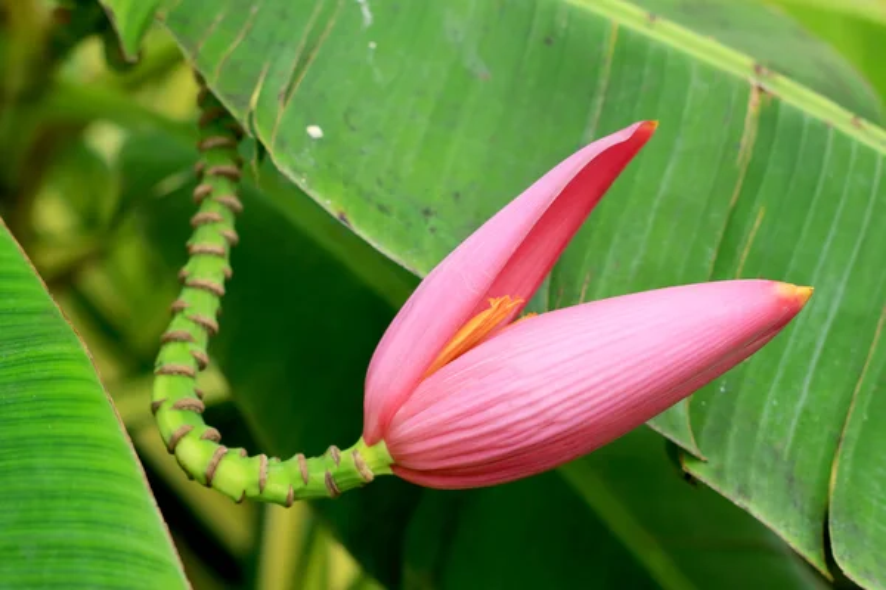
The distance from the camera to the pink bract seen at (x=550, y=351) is 0.383m.
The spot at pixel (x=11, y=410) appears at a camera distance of 0.382m.
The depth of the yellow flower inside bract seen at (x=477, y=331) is 0.401m.
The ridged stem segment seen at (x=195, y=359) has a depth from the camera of 0.437m.
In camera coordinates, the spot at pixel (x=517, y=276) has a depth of 0.416m.
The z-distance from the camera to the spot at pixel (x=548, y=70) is 0.520m.
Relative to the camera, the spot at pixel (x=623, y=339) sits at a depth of 0.378m.
